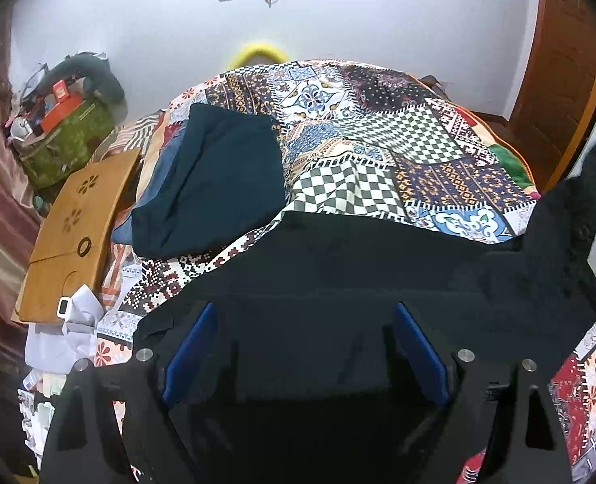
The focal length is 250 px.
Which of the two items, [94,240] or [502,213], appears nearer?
[502,213]

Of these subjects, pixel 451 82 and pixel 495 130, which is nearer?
pixel 451 82

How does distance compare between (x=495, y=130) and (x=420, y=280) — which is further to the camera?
(x=495, y=130)

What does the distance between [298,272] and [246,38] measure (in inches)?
54.74

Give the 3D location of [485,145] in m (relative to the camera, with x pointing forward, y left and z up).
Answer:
(0.395, -0.401, 0.206)

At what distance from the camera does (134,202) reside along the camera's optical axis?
0.542 meters

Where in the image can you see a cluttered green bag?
(69, 138)

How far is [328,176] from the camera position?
0.327m

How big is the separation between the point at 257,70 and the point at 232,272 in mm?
641

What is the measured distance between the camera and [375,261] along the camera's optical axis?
217 millimetres

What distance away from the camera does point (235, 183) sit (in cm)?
38.8

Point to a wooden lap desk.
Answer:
(73, 227)

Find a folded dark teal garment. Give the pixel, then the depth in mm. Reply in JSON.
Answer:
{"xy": [215, 179], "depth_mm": 389}

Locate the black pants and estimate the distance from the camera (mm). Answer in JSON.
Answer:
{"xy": [345, 268], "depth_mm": 215}

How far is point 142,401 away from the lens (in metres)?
0.049

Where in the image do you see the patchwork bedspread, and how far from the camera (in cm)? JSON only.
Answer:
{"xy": [386, 138], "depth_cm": 41.9}

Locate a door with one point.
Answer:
(564, 77)

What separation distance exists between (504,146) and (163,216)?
2.275 ft

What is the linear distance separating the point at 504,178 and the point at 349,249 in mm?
390

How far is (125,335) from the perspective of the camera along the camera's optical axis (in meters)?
0.253

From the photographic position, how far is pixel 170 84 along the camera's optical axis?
43.71 inches

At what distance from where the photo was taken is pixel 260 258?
0.762 ft

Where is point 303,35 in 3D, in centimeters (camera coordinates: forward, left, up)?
(102.6, -2.1, 113.3)
